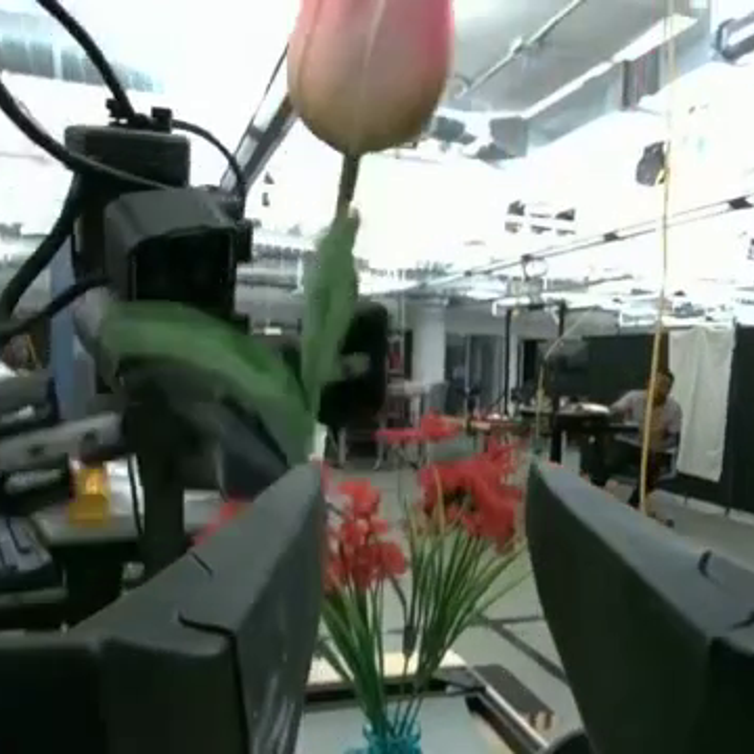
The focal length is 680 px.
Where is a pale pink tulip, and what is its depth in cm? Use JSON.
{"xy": [369, 45], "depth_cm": 14.8}
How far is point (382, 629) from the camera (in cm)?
53.9
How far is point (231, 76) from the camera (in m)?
3.905
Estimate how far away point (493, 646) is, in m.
3.852
